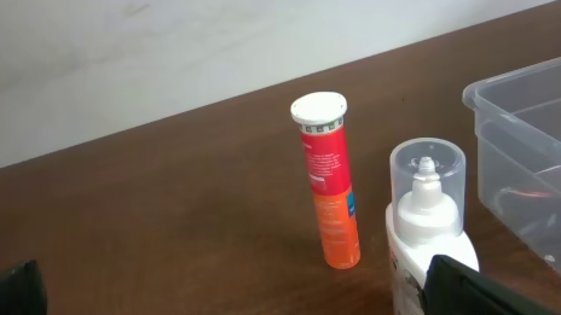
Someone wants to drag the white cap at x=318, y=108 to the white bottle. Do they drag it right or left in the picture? Right
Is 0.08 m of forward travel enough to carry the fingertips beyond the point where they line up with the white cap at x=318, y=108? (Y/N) N
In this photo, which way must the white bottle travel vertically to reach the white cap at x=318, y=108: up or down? Up
